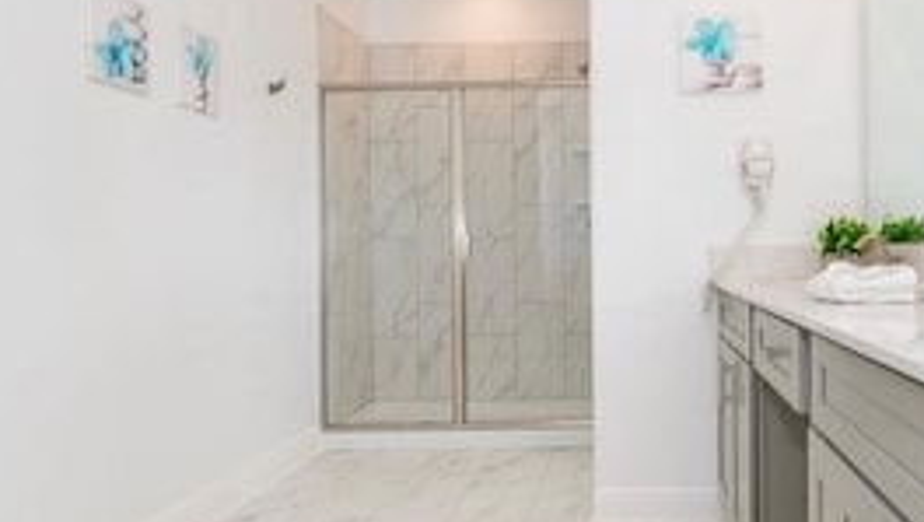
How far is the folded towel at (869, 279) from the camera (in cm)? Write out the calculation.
Edges: (808, 280), (919, 286)
True size ≈ 25.6 cm
Size in pixels = sqrt((919 - 808)^2 + (286 - 280)^2) = 111 px
Focal length ≈ 930 px
Distance from the camera = focal length * true size / size in pixels = 930 * 25.6 / 111 = 214.5 cm
